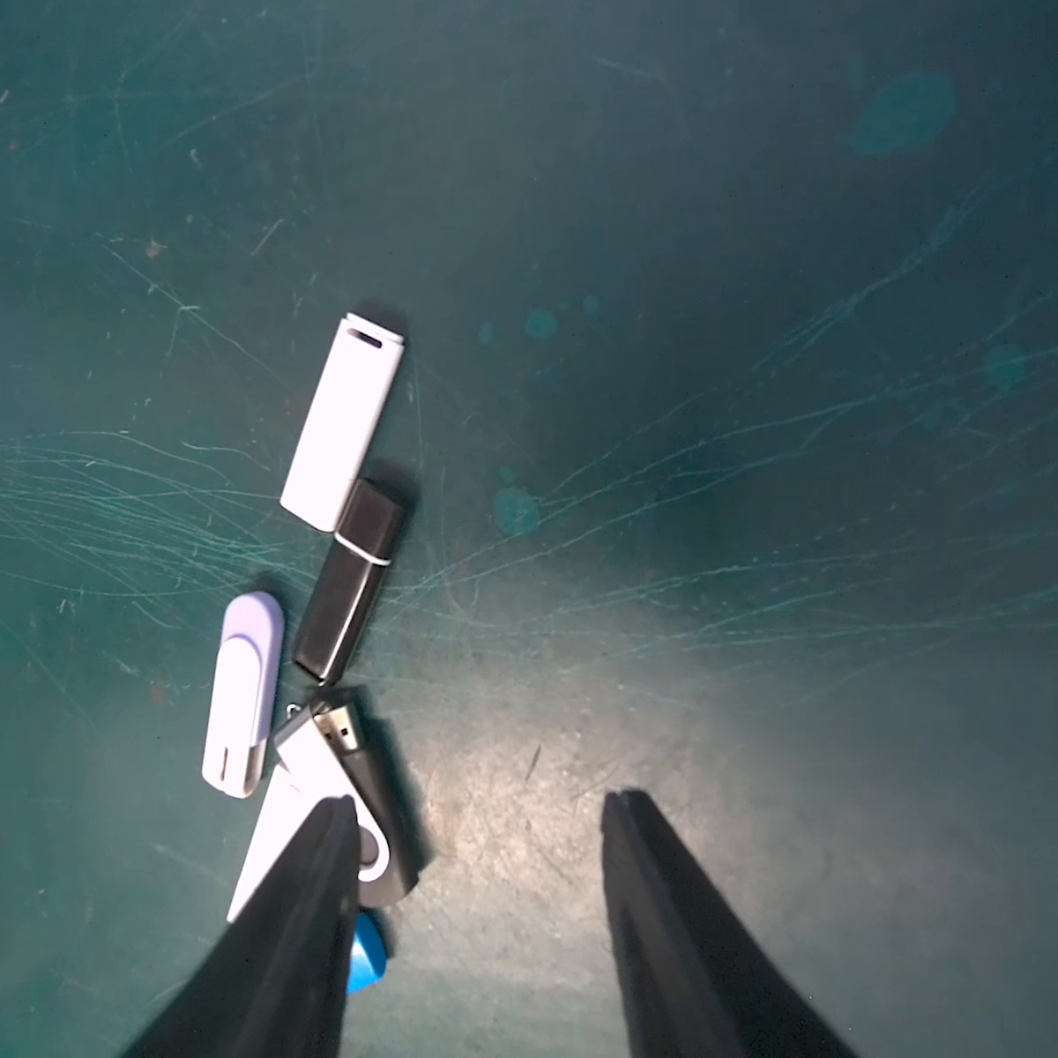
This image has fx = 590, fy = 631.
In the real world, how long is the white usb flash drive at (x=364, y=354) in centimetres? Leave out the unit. 5.8
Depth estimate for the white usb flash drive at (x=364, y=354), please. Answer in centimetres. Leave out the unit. 17.0
